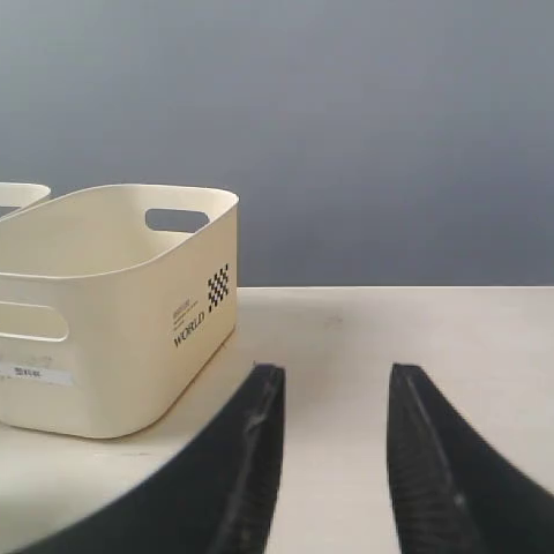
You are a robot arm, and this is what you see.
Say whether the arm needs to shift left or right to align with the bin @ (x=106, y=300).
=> Left
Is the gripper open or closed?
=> Open
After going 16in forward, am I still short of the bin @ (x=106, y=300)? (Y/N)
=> N
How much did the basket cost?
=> Can't tell from the photo
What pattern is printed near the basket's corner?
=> A black checkered pattern
